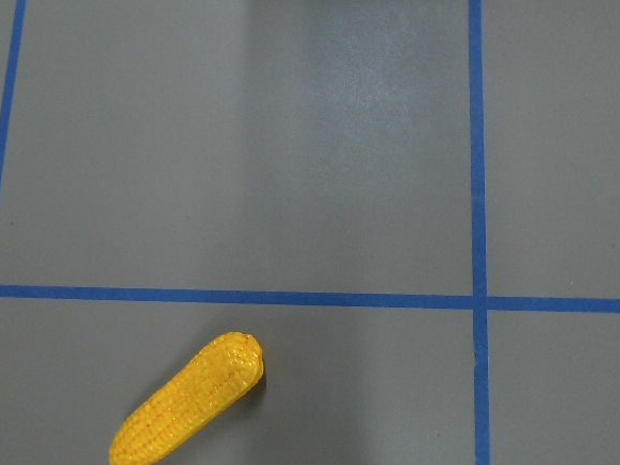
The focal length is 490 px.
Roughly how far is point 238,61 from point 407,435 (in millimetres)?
325

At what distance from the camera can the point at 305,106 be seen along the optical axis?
401 mm

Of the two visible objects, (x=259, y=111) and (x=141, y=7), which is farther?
(x=141, y=7)

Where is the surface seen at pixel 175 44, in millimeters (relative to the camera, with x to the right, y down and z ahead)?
(-116, -162, 422)

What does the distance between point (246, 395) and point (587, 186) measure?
299mm

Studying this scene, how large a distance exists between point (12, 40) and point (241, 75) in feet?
0.718

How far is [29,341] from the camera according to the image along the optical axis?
0.396 meters

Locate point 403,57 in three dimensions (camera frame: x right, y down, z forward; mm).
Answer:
(75, -141, 398)

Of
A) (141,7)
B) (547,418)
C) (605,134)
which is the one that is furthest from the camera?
(141,7)

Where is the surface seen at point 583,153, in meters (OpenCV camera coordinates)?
(0.205, -0.059, 0.372)

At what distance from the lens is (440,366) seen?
360 millimetres

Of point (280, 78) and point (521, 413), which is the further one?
point (280, 78)

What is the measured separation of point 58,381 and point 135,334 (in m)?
0.074

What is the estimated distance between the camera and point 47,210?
412mm

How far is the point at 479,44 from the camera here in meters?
0.394

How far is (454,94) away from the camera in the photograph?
39.0cm

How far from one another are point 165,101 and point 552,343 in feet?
1.172

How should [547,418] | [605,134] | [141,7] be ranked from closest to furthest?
[547,418] → [605,134] → [141,7]

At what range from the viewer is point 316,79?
40.3 cm

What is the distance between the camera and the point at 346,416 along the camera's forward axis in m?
0.362

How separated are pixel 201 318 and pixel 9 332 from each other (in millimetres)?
165

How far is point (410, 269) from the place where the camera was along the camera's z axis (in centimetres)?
37.3
